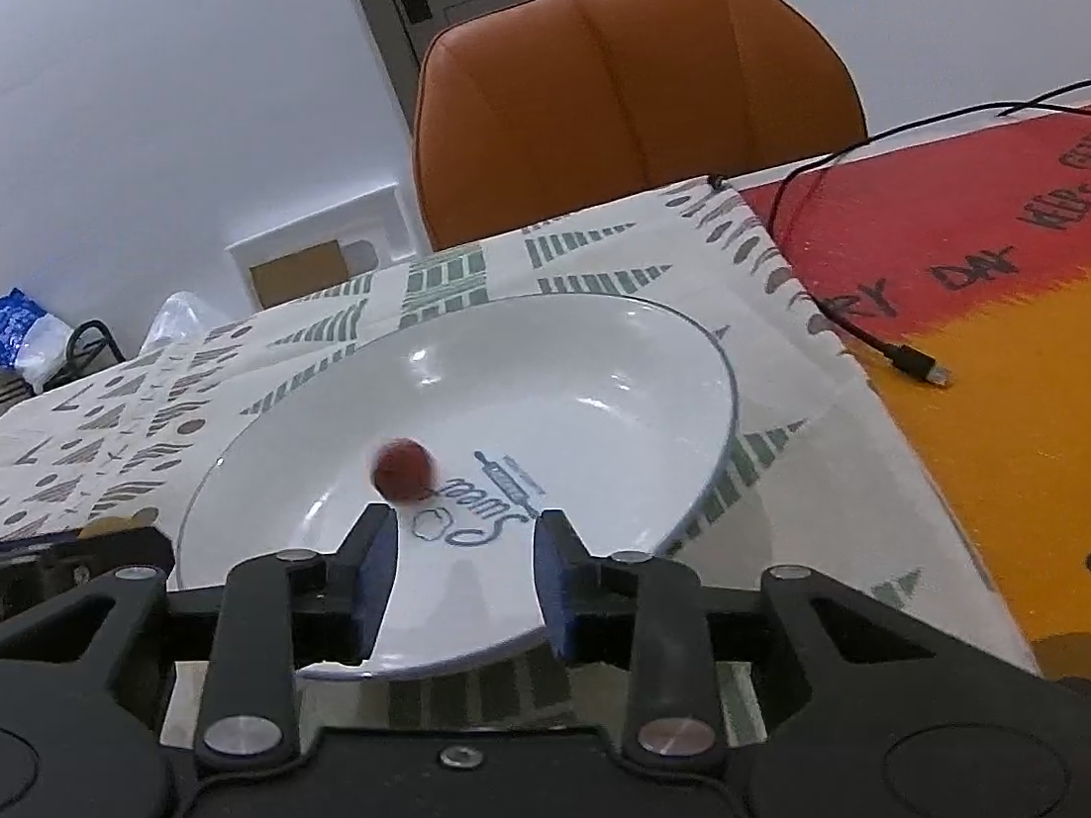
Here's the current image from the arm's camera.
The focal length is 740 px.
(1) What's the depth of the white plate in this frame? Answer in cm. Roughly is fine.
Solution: 29
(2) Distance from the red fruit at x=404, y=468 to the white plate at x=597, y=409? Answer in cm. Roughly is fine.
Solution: 8
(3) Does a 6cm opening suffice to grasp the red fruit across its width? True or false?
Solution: true
